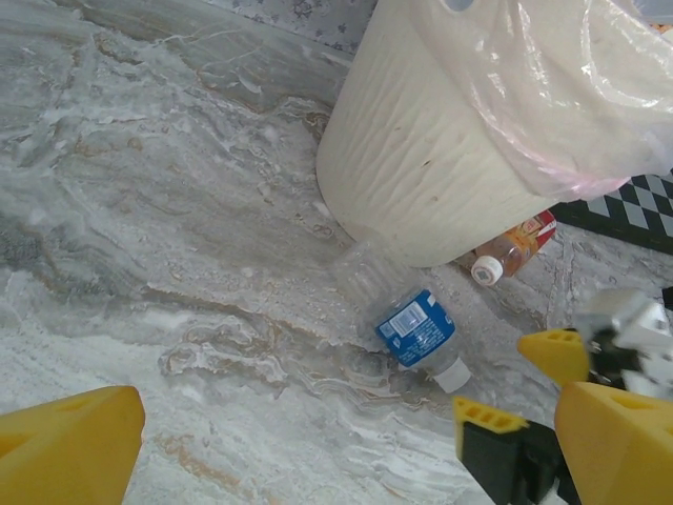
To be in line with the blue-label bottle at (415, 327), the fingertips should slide 0.061 meters right.
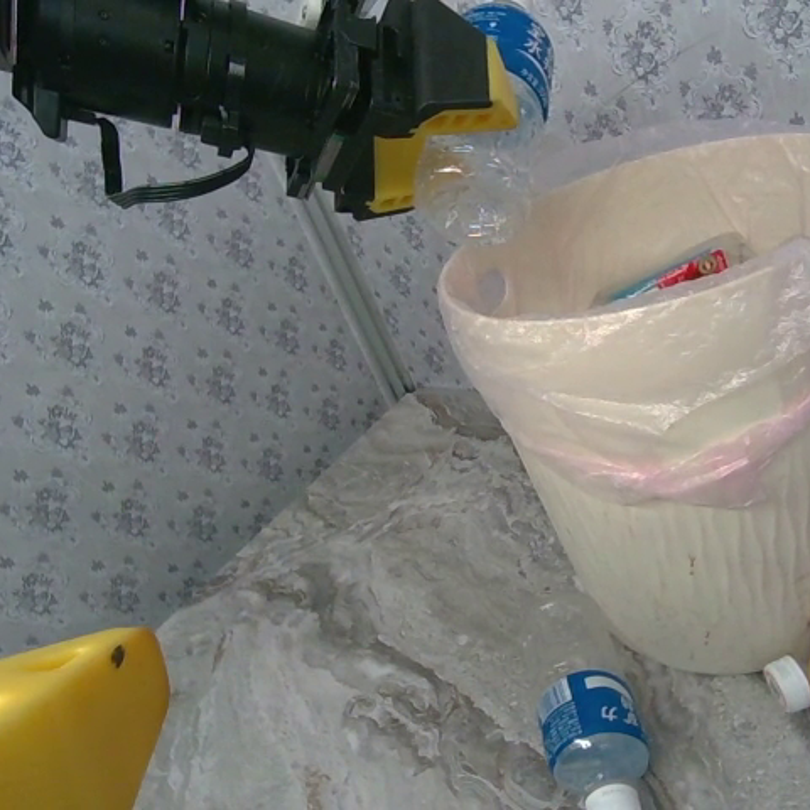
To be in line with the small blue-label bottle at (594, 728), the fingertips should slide 0.067 meters right.
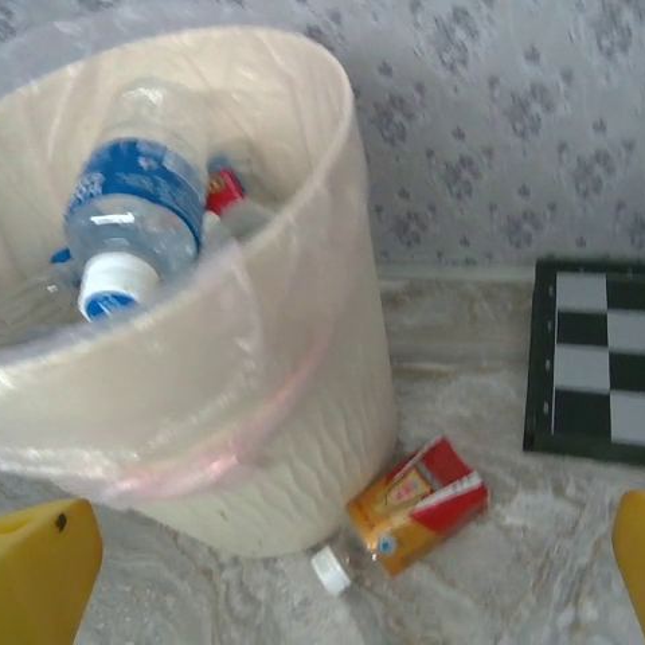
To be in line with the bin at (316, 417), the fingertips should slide 0.019 meters left.
